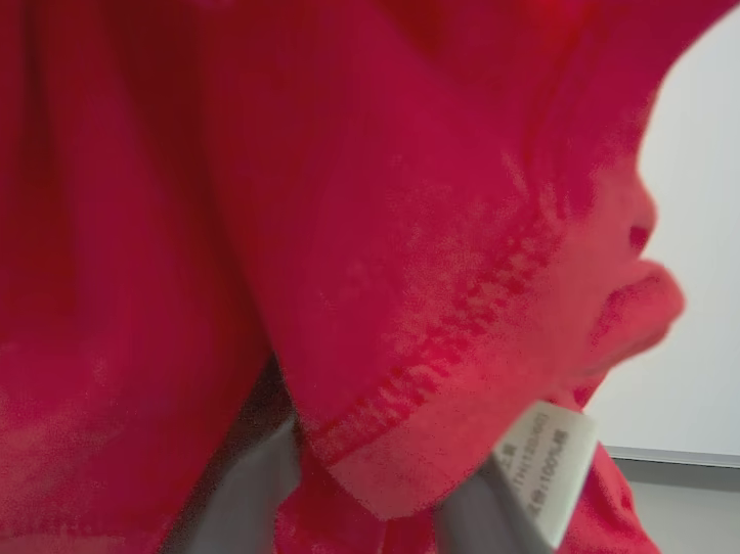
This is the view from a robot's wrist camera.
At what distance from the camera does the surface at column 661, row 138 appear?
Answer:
539 mm
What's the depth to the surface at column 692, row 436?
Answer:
643 mm
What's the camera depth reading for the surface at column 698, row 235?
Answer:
558 mm
